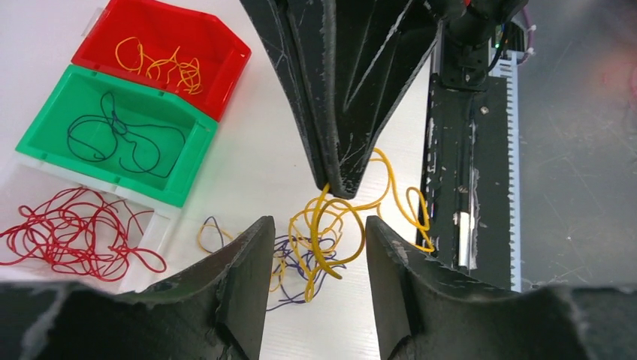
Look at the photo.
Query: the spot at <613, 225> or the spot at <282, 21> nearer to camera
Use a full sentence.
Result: The nearer to the camera, of the spot at <613, 225> and the spot at <282, 21>, is the spot at <282, 21>.
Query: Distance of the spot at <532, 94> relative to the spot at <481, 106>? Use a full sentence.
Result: Measured in 3D, the distance from the spot at <481, 106> to the spot at <532, 94> is 8.5 cm.
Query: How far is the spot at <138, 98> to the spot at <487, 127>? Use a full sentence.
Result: The distance of the spot at <138, 98> from the spot at <487, 127> is about 47.0 cm.
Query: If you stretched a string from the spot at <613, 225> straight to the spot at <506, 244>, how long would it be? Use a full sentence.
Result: As the crow flies, the spot at <613, 225> to the spot at <506, 244> is 15.2 cm.
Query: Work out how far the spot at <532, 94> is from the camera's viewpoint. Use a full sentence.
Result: The estimated depth of the spot at <532, 94> from the camera is 48.2 cm.
